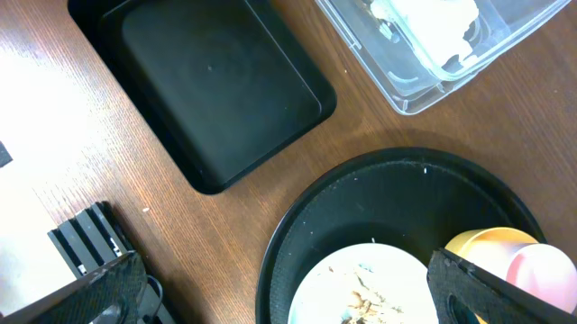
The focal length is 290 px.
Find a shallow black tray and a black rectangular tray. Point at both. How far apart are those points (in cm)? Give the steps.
Shallow black tray: pixel (403, 197), depth ≈ 36.5 cm
Black rectangular tray: pixel (229, 90), depth ≈ 35.7 cm
Offset across the image ≈ 25.3 cm
Depth offset = 36.5 − 35.7 = 0.8 cm
Distance = √(offset across the image² + depth offset²) = √(25.3² + 0.8²) = 25.3 cm
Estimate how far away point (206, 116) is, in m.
0.353
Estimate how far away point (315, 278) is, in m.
0.342
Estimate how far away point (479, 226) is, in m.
0.370
